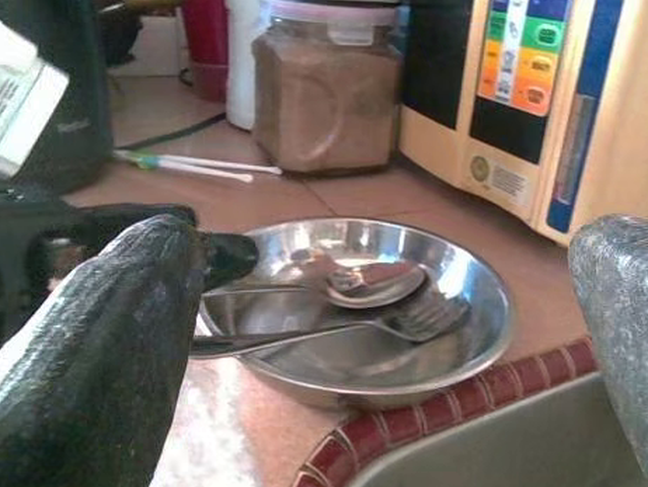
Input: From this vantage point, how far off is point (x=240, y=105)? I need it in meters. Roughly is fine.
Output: 0.62
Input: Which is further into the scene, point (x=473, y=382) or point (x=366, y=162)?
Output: point (x=366, y=162)
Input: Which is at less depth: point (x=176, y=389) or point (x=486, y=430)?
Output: point (x=176, y=389)
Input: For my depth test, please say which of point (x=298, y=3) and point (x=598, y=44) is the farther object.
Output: point (x=298, y=3)
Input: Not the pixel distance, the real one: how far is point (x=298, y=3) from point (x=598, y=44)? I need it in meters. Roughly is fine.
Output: 0.25
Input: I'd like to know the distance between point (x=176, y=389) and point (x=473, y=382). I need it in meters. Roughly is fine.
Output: 0.22
